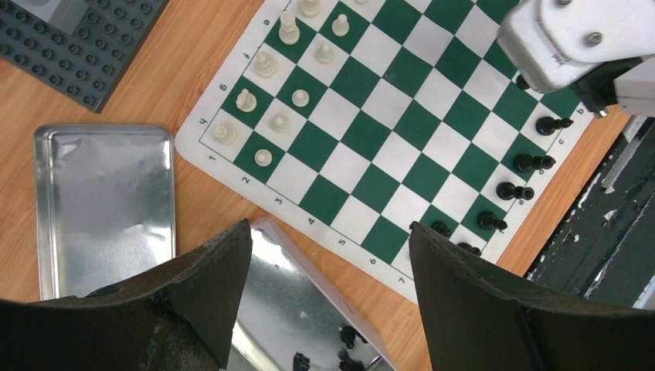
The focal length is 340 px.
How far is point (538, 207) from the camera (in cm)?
34.6
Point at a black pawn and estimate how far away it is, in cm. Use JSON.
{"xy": [508, 191], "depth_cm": 33.1}
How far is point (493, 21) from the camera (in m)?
0.328
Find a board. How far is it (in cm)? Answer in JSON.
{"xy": [408, 134], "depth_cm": 32.9}
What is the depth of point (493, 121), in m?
0.335
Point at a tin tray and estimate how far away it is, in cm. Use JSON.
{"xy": [105, 193], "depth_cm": 31.0}
